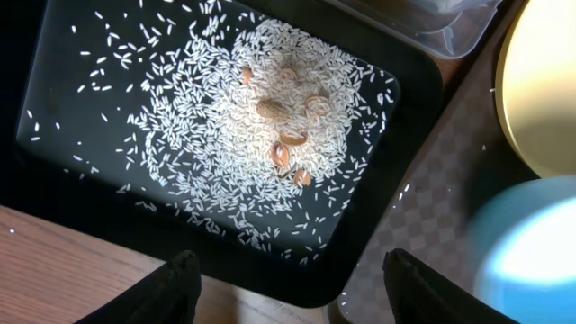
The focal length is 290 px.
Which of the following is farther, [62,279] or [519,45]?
[62,279]

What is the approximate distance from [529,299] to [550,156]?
0.363 ft

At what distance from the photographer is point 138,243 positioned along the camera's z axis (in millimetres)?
199

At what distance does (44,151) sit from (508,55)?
337 mm

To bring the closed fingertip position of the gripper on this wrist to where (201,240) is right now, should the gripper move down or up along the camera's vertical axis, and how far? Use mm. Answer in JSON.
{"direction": "down", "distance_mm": 28}

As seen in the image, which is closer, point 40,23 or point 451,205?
point 40,23

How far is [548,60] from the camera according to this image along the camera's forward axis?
211mm

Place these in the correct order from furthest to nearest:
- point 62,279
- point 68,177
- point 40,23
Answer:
point 62,279
point 68,177
point 40,23

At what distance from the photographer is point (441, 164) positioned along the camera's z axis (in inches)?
8.93

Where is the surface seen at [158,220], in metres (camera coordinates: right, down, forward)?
(-0.101, 0.045, 0.224)

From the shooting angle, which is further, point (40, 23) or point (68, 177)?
point (68, 177)

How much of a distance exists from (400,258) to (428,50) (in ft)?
0.56

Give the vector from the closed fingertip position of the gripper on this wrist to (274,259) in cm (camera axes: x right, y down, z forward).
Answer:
(-1.1, 4.5, 14.2)

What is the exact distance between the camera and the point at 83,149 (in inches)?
8.38

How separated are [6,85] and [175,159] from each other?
0.12m

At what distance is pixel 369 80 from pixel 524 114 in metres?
0.12

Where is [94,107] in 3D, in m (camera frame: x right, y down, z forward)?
(-0.139, -0.039, 0.206)

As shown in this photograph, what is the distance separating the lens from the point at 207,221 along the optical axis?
22.9 cm

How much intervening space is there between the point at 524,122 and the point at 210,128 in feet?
0.78

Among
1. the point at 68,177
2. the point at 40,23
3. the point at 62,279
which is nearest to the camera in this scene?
the point at 40,23

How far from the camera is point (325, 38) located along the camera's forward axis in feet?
0.66

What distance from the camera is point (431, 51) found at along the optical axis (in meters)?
0.20

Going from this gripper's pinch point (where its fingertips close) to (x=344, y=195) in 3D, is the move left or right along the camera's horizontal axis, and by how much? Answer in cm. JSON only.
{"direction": "right", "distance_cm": 4.3}

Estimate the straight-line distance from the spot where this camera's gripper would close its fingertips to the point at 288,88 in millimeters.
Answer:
133

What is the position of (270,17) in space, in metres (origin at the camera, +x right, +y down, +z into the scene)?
(-0.014, -0.099, 0.198)

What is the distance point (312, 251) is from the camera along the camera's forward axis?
9.43 inches

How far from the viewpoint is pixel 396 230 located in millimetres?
238
